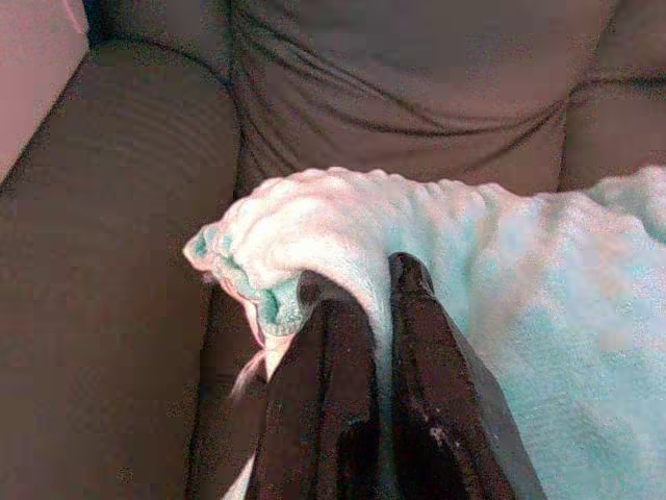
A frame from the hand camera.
Comparing how far the spot at 87,446 and the spot at 238,94 are from the camera, the farther is the spot at 238,94.
The spot at 311,258 has a depth from the camera of 3.4 in.
From the lens, the spot at 420,231 is about 4.8 in away.
Measured from the camera, the closer of the spot at 509,53 and the spot at 95,368 is the spot at 95,368.
Seen from the camera, the spot at 203,148 lies at a depth of 17.5 in.
The distance separating the spot at 238,94 and the spot at 509,53 is roughly 13.3 in.
